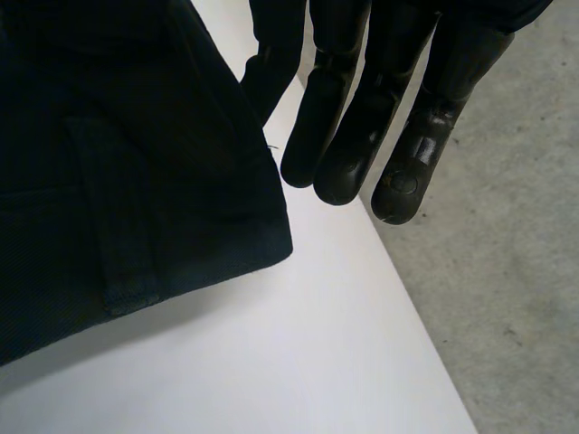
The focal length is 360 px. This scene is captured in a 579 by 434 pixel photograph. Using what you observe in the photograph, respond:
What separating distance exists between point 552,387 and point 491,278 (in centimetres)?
16.1

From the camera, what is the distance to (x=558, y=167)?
1.518 feet

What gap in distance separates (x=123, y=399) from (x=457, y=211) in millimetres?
501

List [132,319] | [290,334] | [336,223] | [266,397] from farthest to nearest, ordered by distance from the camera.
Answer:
1. [336,223]
2. [290,334]
3. [266,397]
4. [132,319]

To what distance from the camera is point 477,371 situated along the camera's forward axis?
525 millimetres

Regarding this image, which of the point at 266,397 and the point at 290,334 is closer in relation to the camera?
the point at 266,397

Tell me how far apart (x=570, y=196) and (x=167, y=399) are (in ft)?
1.73

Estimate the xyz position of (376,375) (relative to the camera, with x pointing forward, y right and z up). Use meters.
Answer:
(0.349, 0.089, -0.159)

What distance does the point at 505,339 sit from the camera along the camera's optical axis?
0.51 metres

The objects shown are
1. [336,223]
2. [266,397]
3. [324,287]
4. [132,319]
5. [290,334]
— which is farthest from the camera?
[336,223]

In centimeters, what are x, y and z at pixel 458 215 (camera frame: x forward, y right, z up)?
(52.5, 25.4, -0.2)

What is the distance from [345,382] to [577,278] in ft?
1.22

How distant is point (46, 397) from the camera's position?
0.13 m

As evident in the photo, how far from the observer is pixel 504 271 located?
1.642ft

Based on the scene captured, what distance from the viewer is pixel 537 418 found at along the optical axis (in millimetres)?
492

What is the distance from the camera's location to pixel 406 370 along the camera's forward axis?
416 mm

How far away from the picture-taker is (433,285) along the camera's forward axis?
1.796 ft

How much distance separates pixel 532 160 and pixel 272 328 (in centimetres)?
43.6

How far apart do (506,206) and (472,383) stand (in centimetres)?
26.9

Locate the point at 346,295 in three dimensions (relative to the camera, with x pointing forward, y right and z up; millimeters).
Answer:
(377, 64, -86)

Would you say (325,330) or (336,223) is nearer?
(325,330)

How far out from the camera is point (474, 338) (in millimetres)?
524

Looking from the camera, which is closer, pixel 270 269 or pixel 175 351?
pixel 175 351
